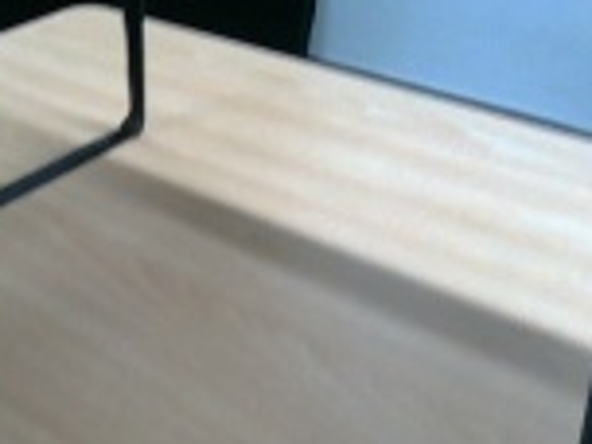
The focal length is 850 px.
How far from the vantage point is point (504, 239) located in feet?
1.443

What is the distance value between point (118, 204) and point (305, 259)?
105mm

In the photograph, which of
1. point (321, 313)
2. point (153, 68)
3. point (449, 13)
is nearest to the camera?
point (321, 313)

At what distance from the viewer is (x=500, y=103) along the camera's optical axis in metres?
1.934

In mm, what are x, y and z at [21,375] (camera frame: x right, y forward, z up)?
(-110, 325, -62)

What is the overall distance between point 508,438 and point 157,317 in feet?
0.486

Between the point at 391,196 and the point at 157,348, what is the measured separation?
173 mm

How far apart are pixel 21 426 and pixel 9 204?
0.544 feet

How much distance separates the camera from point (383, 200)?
1.523 feet

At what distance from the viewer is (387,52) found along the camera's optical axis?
200.6 cm

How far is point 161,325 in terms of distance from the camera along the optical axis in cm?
36.0

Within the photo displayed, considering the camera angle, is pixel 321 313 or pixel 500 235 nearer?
pixel 321 313

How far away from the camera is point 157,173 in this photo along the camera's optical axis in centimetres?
47.4

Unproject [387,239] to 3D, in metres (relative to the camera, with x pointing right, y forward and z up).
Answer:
(0.043, 0.432, -0.009)

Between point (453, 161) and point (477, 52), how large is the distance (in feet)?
4.796

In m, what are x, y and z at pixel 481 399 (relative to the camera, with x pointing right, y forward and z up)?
(0.070, 0.339, -0.069)

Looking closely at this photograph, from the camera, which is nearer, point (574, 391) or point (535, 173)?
point (574, 391)

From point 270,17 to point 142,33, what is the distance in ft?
4.703

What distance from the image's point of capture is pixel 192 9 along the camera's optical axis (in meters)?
1.766

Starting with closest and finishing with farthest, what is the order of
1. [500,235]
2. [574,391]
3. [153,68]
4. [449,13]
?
[574,391] < [500,235] < [153,68] < [449,13]

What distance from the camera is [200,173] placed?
47.7cm

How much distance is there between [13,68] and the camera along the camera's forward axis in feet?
1.958
